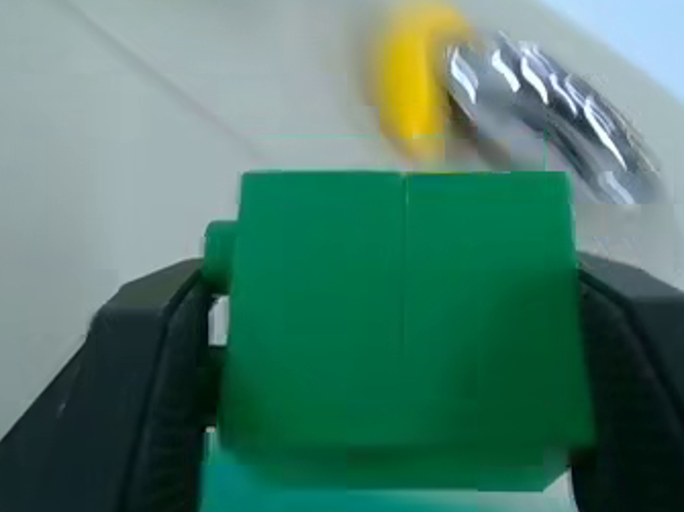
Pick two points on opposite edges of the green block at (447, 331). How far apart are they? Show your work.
Real span ≈ 3.8 cm
Edge pixels: (229, 331), (578, 331)
Apparent span = 578 - 229 = 349 px
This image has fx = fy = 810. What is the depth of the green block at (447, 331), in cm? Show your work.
Depth = focal length · real span / apparent span = 810 · 3.8 / 349 = 8.8 cm
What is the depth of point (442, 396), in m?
0.084
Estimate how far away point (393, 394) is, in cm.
8.4
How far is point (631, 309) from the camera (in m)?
0.078
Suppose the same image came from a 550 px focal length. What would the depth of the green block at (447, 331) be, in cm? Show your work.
Depth = focal length · real span / apparent span = 550 · 3.8 / 349 = 6.0 cm
